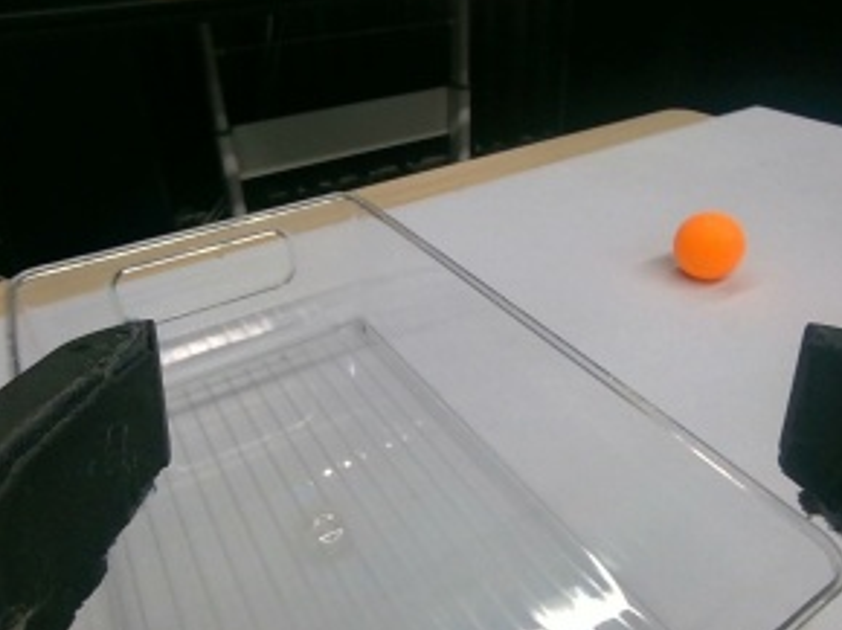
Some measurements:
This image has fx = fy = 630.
[request] will need to grip the orange ping-pong ball, how wide is it
[reply] 38 millimeters
[request] Can you tell me whether the tray or the orange ping-pong ball is closer to the camera?
[reply] The tray
[request] how far is it the tray at [434, 492] to the orange ping-pong ball at [709, 239]
[reply] 228 millimeters
